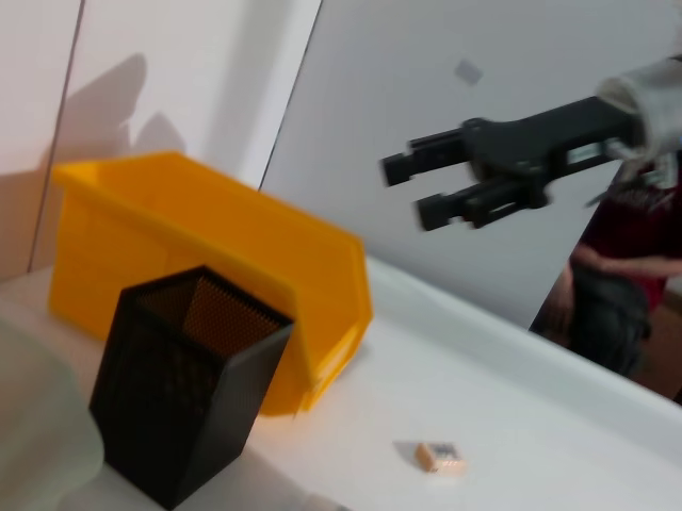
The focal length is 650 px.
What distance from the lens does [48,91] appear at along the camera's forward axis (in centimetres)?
46.4

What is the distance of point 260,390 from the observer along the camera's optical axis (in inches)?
15.29

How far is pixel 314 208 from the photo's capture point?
886 mm

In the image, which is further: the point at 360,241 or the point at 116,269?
the point at 360,241

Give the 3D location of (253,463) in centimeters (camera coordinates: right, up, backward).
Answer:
(-5.2, -13.2, -42.0)

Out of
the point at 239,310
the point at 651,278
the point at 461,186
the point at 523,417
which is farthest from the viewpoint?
the point at 651,278

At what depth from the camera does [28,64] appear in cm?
43.6

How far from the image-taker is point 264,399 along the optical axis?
1.405ft

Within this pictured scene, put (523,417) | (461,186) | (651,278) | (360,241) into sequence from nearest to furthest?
(360,241) < (523,417) < (461,186) < (651,278)

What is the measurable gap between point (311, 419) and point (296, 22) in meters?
0.497

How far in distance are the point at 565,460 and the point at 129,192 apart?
42.8 cm

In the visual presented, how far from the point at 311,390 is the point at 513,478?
205 mm

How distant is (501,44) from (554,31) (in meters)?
0.059

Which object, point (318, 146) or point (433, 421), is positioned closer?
point (433, 421)

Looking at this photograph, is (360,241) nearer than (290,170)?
Yes

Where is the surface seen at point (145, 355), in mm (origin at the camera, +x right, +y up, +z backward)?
(-98, -50, -339)

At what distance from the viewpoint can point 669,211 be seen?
2.025m

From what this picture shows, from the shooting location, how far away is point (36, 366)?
1.181 feet

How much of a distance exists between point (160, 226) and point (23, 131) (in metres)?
0.138

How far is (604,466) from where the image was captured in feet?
1.909

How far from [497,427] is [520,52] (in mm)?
438

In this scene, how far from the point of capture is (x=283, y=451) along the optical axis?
0.440 meters

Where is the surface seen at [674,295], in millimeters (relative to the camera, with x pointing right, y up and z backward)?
(1396, -151, -2693)
